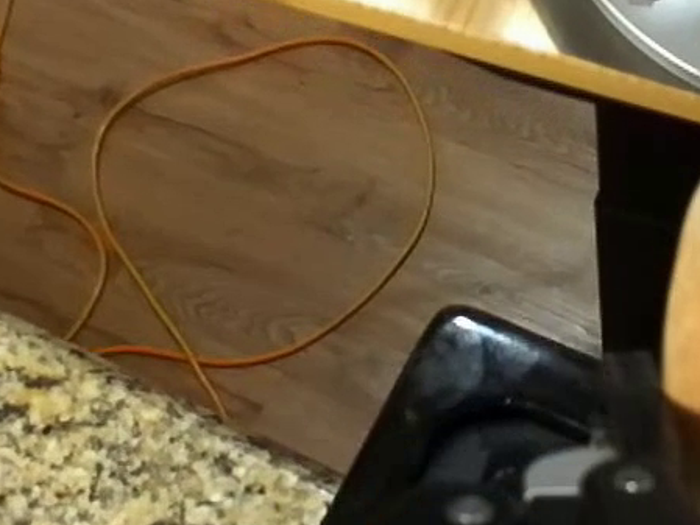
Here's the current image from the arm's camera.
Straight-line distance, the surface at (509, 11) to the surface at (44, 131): 1.2 m.
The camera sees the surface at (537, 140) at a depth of 1.4 m.
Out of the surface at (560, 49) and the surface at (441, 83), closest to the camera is the surface at (560, 49).
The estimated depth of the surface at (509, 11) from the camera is 0.4 m.
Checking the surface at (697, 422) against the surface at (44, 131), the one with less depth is the surface at (697, 422).
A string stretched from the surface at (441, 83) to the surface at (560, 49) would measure 1.0 m.
